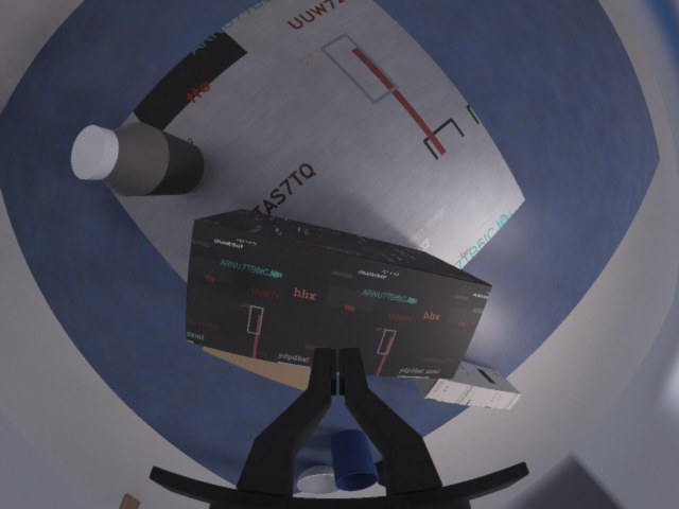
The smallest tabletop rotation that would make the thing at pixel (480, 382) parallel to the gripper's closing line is 26 deg.
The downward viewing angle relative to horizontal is 76 deg.
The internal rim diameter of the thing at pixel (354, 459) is 5.5 centimetres.
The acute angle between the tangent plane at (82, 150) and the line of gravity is 90 deg.
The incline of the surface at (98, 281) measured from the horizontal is 0 deg.
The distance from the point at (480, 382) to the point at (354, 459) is 18.8 centimetres.
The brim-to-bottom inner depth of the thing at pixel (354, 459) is 7.5 centimetres.
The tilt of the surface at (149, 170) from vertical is 23 deg.
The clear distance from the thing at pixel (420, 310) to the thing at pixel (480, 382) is 4.9 centimetres.
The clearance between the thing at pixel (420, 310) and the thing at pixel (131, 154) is 4.8 centimetres.
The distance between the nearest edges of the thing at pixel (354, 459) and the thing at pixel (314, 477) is 3.0 centimetres.
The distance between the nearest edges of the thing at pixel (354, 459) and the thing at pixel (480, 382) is 12.9 centimetres.
